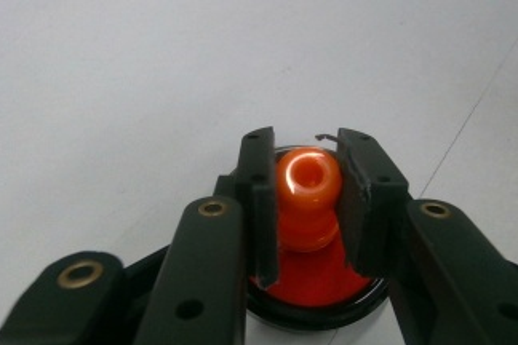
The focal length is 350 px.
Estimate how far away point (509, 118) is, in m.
0.170
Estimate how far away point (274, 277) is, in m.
0.083
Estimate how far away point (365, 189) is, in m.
0.081
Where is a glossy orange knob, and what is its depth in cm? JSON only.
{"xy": [307, 170], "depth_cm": 10.2}
